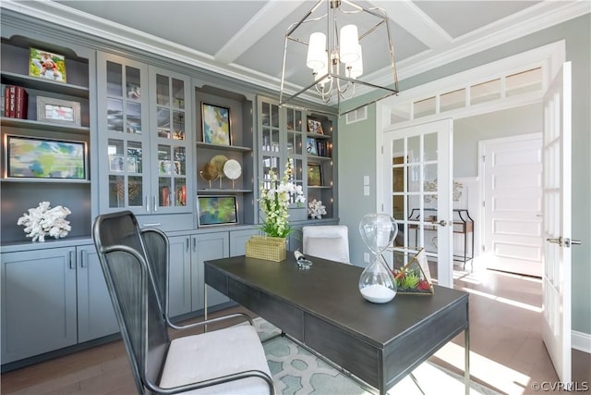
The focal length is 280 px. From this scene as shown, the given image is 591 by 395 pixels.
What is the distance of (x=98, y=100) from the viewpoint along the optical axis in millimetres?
2375

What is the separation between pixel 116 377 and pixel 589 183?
3769 mm

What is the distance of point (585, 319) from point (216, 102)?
407 centimetres

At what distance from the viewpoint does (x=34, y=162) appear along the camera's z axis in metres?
2.26

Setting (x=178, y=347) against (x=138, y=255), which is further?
(x=178, y=347)

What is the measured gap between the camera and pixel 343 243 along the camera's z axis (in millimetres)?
3213

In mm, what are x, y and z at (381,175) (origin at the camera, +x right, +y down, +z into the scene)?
(1133, -291, 3652)

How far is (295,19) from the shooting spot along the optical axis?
2314mm

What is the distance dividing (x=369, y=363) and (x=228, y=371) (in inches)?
24.0

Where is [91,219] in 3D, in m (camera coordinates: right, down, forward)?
(-1.76, 0.19, 2.40)

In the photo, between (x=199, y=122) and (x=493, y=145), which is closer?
(x=199, y=122)

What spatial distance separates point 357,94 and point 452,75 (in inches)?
49.7

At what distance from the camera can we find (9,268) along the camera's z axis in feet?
6.41

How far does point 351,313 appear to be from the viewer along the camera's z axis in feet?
3.64

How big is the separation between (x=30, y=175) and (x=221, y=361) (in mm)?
2234

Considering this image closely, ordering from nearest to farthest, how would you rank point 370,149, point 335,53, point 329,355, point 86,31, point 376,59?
point 329,355 < point 335,53 < point 86,31 < point 376,59 < point 370,149

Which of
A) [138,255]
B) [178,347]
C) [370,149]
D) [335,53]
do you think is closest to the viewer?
[138,255]

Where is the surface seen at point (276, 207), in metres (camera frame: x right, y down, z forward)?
(-0.14, 0.07, 2.04)

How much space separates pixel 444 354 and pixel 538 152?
3.68 m

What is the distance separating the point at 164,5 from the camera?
6.89ft

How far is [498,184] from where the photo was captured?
4.55m

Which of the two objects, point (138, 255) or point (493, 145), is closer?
point (138, 255)

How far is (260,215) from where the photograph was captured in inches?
133
